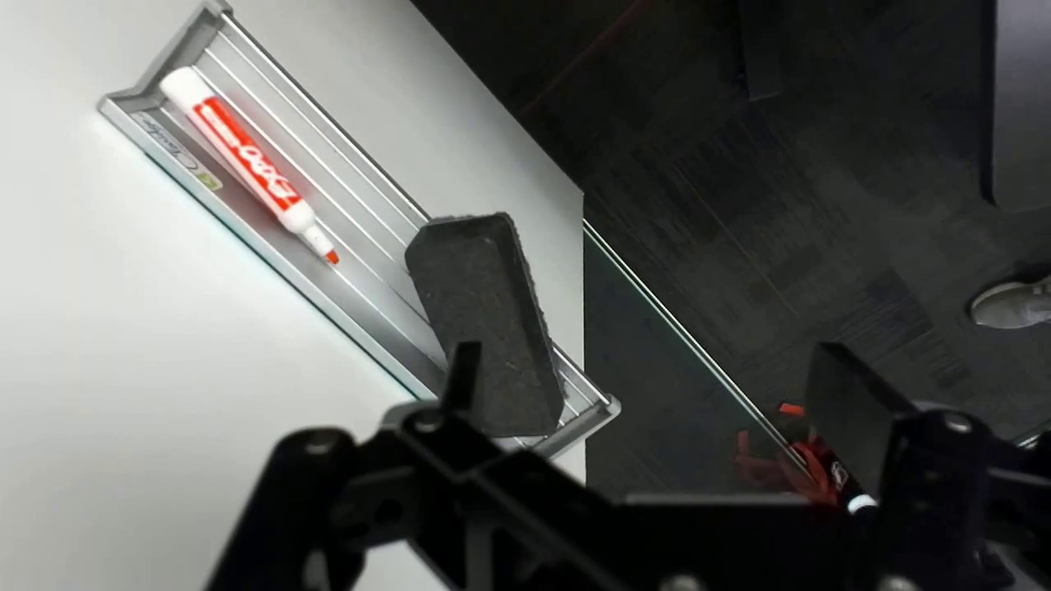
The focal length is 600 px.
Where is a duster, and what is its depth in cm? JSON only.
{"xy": [484, 321], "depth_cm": 30.6}
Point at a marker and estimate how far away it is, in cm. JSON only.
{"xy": [246, 161], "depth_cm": 30.5}
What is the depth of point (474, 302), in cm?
30.1
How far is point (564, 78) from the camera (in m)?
1.315
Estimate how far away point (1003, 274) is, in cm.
142.9
